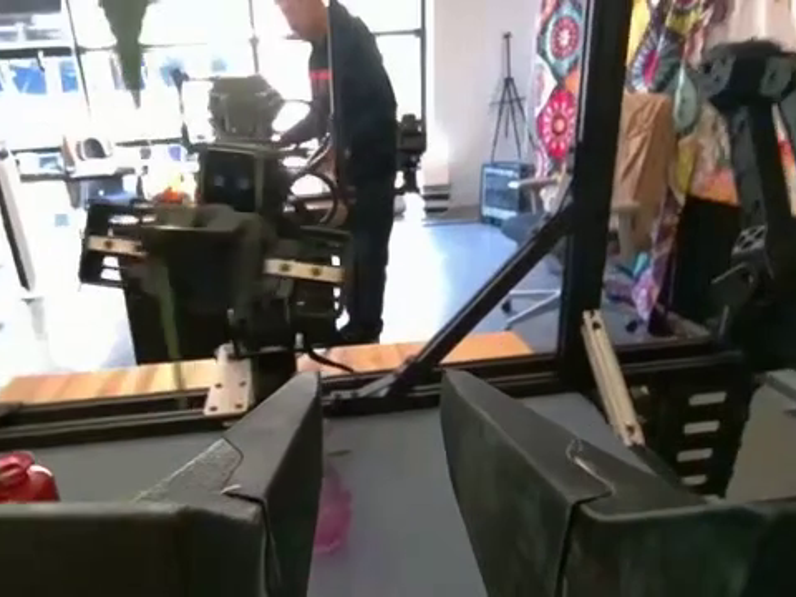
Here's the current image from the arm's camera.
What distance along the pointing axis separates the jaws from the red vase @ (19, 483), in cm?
20.2 cm.
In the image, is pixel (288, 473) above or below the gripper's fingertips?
Below.
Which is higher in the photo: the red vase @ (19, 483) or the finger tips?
The finger tips.
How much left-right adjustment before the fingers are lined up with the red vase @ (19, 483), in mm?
Left by 224 mm.
